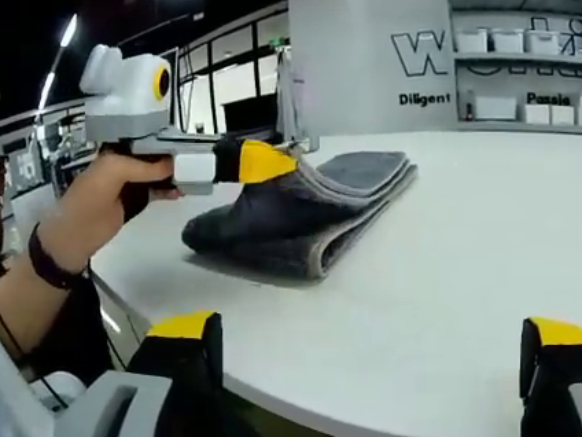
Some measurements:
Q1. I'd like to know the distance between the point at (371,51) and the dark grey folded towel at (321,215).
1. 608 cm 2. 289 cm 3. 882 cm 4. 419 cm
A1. 2. 289 cm

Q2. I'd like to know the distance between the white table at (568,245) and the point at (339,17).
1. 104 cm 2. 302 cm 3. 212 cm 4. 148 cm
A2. 2. 302 cm

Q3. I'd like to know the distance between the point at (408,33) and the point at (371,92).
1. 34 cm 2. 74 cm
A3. 2. 74 cm

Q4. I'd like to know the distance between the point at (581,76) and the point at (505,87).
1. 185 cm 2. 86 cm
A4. 2. 86 cm

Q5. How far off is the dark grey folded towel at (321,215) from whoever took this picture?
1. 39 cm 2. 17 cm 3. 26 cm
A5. 3. 26 cm

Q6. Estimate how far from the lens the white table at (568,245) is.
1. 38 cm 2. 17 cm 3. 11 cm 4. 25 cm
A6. 2. 17 cm

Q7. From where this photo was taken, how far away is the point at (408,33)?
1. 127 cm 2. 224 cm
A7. 2. 224 cm

